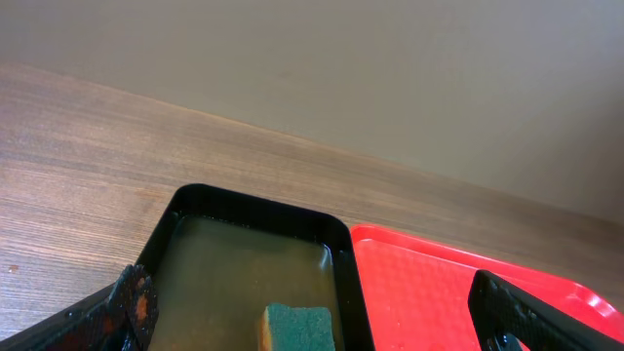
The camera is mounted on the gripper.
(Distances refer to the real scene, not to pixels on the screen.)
**How far is it from the spot at [101, 316] over to the spot at [487, 196]?**
~0.753 m.

**How far is it from the spot at [197, 89] over to the spot at [175, 34]?**
~0.092 m.

**How far is it from the spot at [52, 289] over to the spot at [287, 96]?**
~0.441 m.

